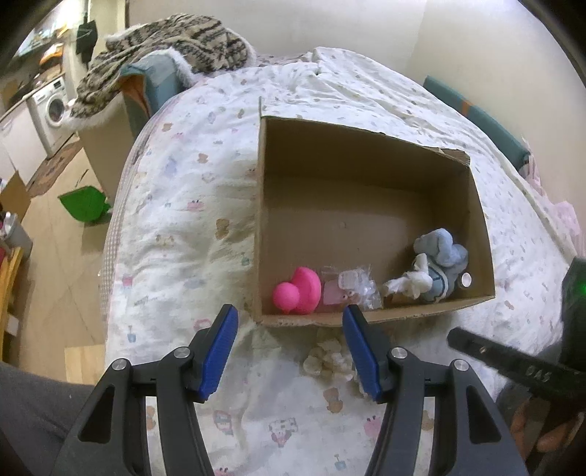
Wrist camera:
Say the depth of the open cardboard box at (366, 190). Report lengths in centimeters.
30.2cm
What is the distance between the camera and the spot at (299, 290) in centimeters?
22.1cm
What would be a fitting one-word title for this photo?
Tidying
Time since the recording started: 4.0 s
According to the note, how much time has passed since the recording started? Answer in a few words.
4.0 s
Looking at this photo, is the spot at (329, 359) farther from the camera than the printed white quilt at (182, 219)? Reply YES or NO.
NO
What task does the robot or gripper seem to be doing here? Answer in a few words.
sorting small items with a box
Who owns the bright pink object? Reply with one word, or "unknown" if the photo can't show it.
Unknown
